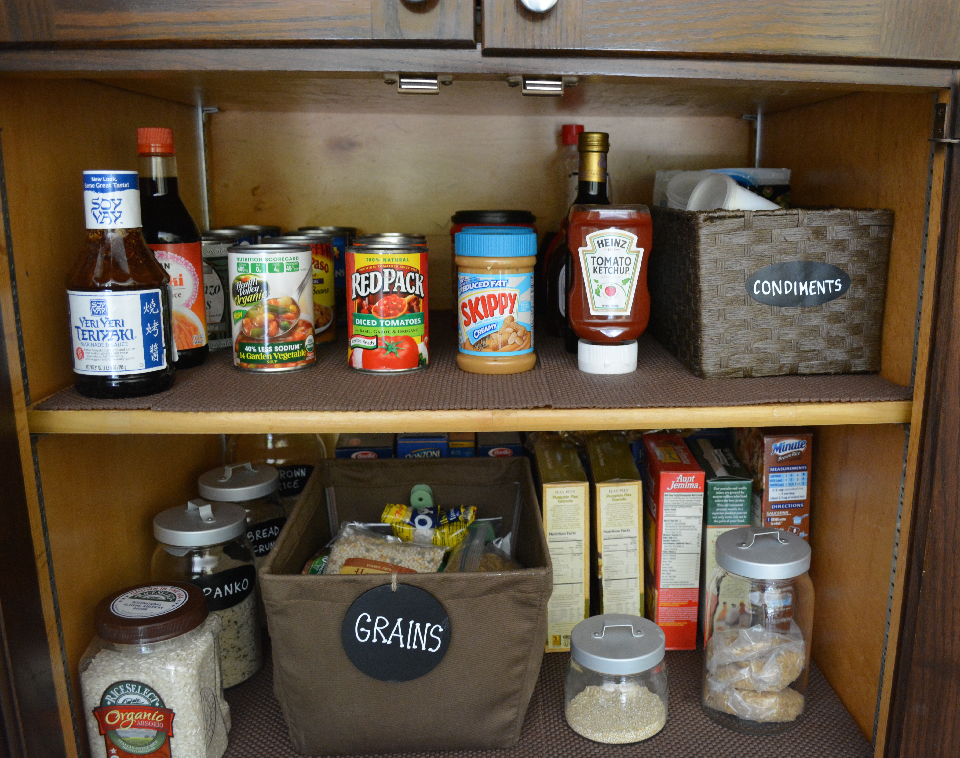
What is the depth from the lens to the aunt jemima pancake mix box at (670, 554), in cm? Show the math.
Edge pixels: (673, 433), (673, 650)
Actual span across the view ≈ 30.9 cm
Span in pixels = 650 - 433 = 217 px
Focal length ≈ 740 px
Depth = focal length · actual span / span in pixels = 740 · 30.9 / 217 = 105.4 cm
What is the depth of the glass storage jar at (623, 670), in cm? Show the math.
Edge pixels: (616, 613), (616, 743)
Actual span across the view ≈ 16.1 cm
Span in pixels = 743 - 613 = 130 px
Depth = focal length · actual span / span in pixels = 740 · 16.1 / 130 = 91.6 cm
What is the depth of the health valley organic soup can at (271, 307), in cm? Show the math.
Edge pixels: (268, 244), (276, 371)
Actual span across the view ≈ 15.1 cm
Span in pixels = √((276 - 268)² + (371 - 244)²) = 127 px
Depth = focal length · actual span / span in pixels = 740 · 15.1 / 127 = 88.0 cm
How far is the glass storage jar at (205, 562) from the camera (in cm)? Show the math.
Edge pixels: (210, 500), (225, 687)
Actual span across the view ≈ 25.7 cm
Span in pixels = √((225 - 210)² + (687 - 500)²) = 188 px
Depth = focal length · actual span / span in pixels = 740 · 25.7 / 188 = 101.2 cm
